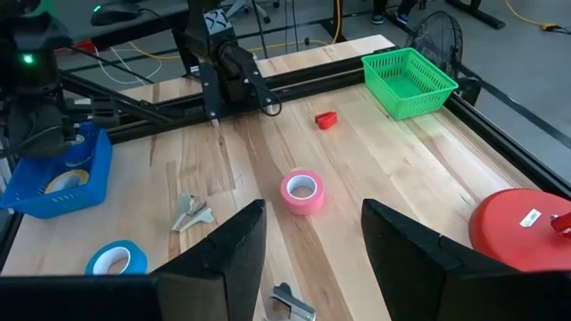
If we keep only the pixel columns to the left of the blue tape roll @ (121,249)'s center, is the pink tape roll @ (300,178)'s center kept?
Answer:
no
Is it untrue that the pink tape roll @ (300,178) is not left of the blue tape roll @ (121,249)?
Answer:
no
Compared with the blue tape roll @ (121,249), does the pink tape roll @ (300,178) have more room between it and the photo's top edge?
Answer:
no
